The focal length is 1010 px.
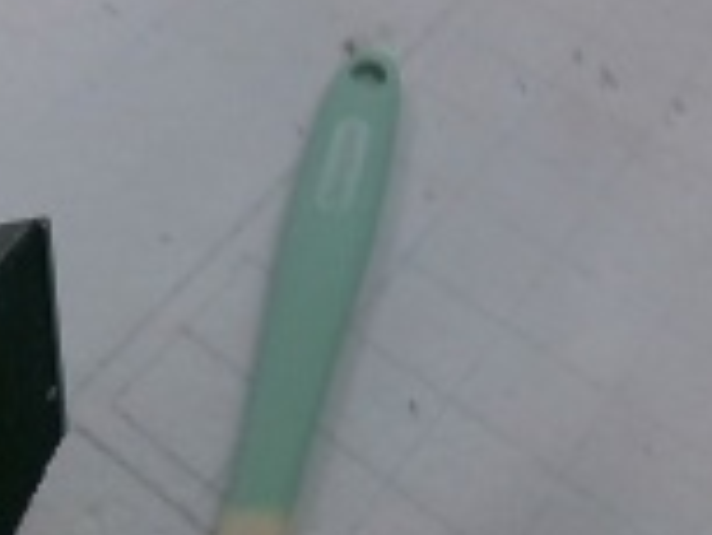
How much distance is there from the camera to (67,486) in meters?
0.174

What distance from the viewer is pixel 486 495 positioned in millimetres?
179

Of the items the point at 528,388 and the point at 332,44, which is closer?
the point at 528,388

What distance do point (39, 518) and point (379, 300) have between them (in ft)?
0.243

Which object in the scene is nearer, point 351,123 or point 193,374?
point 193,374

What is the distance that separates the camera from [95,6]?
9.22 inches

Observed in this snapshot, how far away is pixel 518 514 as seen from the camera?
178 millimetres

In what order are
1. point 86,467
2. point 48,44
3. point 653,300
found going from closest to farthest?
point 86,467 < point 653,300 < point 48,44

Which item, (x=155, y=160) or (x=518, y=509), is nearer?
(x=518, y=509)

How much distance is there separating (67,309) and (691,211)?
5.10 inches

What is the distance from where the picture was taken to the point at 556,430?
187 millimetres

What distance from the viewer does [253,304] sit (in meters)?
0.195

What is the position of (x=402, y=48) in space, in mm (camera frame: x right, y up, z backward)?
(11, 51, -235)

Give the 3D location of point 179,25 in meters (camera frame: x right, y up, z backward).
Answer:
(-0.041, 0.057, -0.233)

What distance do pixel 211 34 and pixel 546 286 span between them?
0.097 metres

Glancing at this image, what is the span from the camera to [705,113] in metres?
0.230

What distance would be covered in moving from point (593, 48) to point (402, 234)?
7.2cm

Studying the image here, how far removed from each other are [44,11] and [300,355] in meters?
0.108

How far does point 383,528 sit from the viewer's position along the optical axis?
0.174 metres

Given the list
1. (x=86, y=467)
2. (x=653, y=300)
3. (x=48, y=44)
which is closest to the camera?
(x=86, y=467)

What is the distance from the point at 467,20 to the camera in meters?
0.240

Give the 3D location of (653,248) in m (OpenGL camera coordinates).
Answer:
(0.061, 0.004, -0.209)

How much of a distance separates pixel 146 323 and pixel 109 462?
28mm
